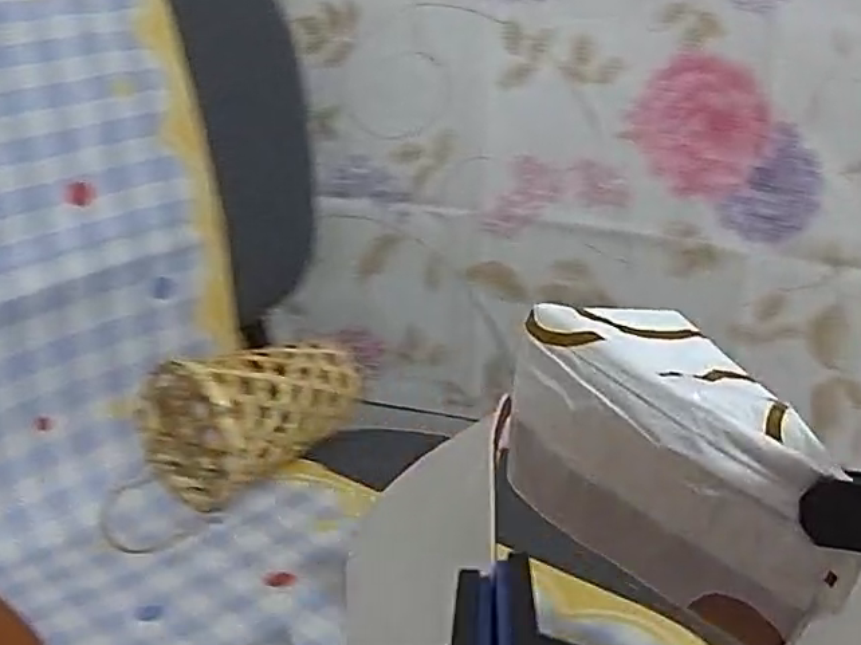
Figure out the length of the wicker basket. (Unit: cm) Just the number.
=> 14.5
Find the distance between the wicker basket and the camera. (Unit: cm) Just the number.
=> 45.8
